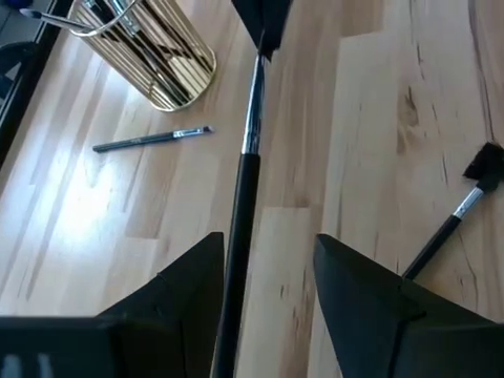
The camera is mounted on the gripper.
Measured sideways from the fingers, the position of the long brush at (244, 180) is 0.010 metres to the left.
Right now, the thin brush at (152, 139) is 0.242 metres from the gripper tips.
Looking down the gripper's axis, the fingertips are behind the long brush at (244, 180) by 0.021 metres.
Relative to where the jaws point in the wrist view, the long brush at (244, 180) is 0.017 metres up.
